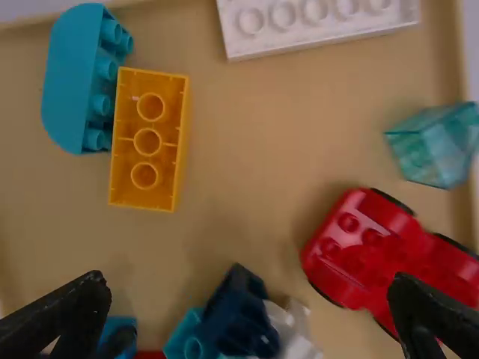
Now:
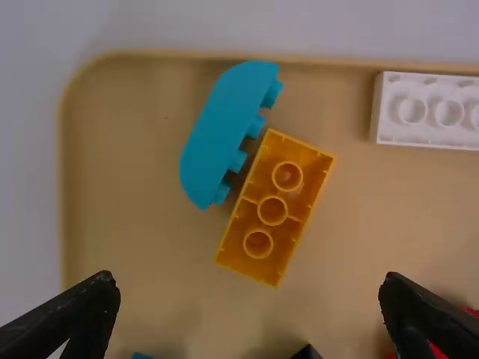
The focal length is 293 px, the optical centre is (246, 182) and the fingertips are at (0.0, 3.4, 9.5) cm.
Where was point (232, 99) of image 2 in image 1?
[70, 46]
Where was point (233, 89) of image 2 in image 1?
[68, 37]
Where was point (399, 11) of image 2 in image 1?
out of view
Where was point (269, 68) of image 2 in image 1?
[94, 9]
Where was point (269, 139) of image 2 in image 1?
[123, 77]
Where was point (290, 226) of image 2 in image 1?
[168, 152]
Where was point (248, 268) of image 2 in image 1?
[143, 199]
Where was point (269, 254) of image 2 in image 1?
[157, 182]
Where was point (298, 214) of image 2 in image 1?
[172, 139]
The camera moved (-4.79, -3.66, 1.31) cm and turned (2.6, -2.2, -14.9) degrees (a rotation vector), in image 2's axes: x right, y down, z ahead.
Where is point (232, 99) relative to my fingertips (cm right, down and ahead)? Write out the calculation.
In image 1: (70, 46)
Lens distortion: small
With the camera's turn undone = (70, 46) rotated by (-2.6, 2.2, 14.9) degrees = (126, 27)
Disparity in x = 126 − 232 = -106 px
Pixels from centre = 126 − 246 = -120 px
Depth = (focal length × move right − pixels from centre × move ahead) ÷ disparity = (293 × (-4.79) − (-120) × 1.31) ÷ (-106) = (-1403.47 − (-157.2)) ÷ (-106) = -1246.27 ÷ (-106) = 11.8 cm
Right of the camera = (x − centre x) × depth ÷ focal length = (232 − 246) × 11.8 ÷ 293 = -0.6 cm
Down from the camera = (y − centre y) × depth ÷ focal length = (99 − 182) × 11.8 ÷ 293 = -3.3 cm
Offset = (right, down, depth) − fingertips = (-0.6, -3.3, 11.8) − (0.0, 3.4, 9.5) = (-0.6, -6.7, 2.3) cm
Is that point where the fingertips would close? no
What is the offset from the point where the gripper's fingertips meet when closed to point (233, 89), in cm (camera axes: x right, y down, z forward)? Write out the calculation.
In image 1: (68, 37)
Lens distortion: small
With the camera's turn undone = (68, 37) rotated by (-2.6, 2.2, 14.9) degrees = (126, 18)
Disparity in x = 126 − 233 = -107 px
Pixels from centre = 126 − 246 = -120 px
Depth = (focal length × move right − pixels from centre × move ahead) ÷ disparity = (293 × (-4.79) − (-120) × 1.31) ÷ (-107) = (-1403.47 − (-157.2)) ÷ (-107) = -1246.27 ÷ (-107) = 11.6 cm
Right of the camera = (x − centre x) × depth ÷ focal length = (233 − 246) × 11.6 ÷ 293 = -0.5 cm
Down from the camera = (y − centre y) × depth ÷ focal length = (89 − 182) × 11.6 ÷ 293 = -3.7 cm
Offset = (right, down, depth) − fingertips = (-0.5, -3.7, 11.6) − (0.0, 3.4, 9.5) = (-0.5, -7.1, 2.1) cm
Is that point where the fingertips would close? no
